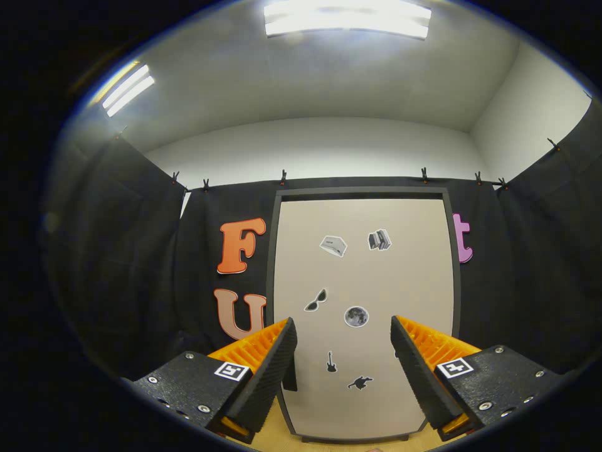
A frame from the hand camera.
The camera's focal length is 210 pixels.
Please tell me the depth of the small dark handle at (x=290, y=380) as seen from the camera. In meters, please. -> The small dark handle at (x=290, y=380) sits about 0.286 m away.
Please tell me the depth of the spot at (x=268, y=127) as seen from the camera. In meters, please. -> The spot at (x=268, y=127) sits about 1.606 m away.
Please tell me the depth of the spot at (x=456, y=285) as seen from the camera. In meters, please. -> The spot at (x=456, y=285) sits about 0.273 m away.
